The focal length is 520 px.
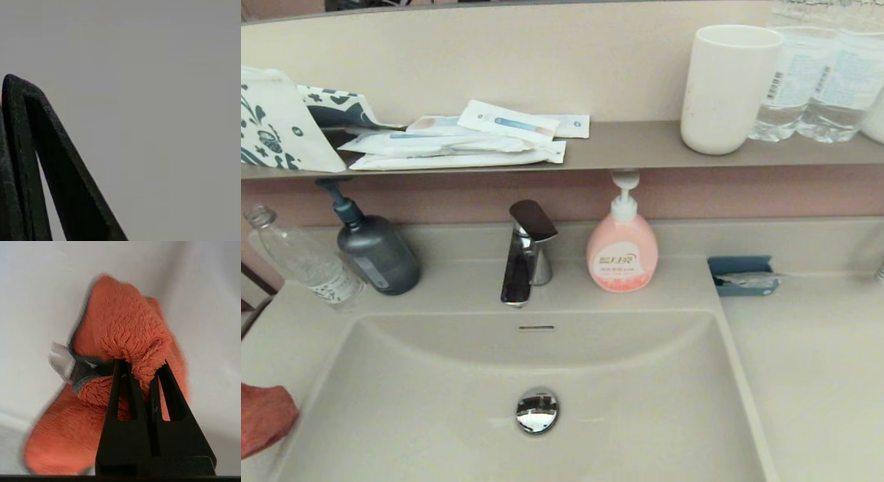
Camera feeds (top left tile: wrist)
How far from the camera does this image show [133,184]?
0.322 metres

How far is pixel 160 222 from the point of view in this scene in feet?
1.030

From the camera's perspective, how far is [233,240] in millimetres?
320

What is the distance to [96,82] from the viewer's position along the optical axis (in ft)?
1.161

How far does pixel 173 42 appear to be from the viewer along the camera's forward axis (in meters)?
0.390

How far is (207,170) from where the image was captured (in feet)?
1.116

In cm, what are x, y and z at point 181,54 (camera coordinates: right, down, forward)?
(3.9, -4.6, 38.5)

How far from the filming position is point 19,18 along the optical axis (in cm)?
36.7

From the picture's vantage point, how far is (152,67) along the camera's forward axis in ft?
1.222

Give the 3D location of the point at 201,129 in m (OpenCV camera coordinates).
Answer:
(0.047, 0.006, 0.355)

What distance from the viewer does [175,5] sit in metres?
0.408
